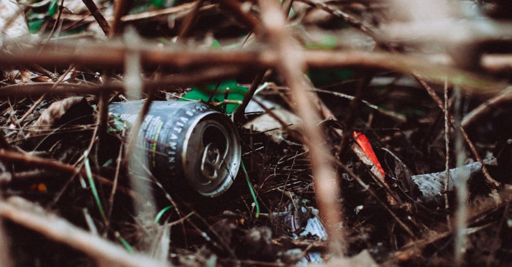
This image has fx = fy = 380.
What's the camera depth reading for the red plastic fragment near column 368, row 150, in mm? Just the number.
298
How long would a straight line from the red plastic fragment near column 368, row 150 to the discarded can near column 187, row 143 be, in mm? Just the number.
149
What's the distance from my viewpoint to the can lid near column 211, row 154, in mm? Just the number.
246
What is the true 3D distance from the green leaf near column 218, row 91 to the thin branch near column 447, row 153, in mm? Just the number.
165
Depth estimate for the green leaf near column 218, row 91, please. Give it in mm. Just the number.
295
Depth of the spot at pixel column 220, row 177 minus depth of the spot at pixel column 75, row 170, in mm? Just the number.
54
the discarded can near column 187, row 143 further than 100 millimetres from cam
Yes.
